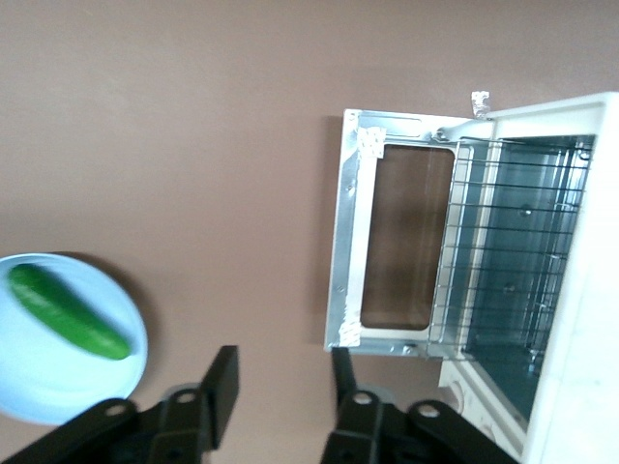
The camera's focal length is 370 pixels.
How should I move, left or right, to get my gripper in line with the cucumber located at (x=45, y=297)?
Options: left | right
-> left
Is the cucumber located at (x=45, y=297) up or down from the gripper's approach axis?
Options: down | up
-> down
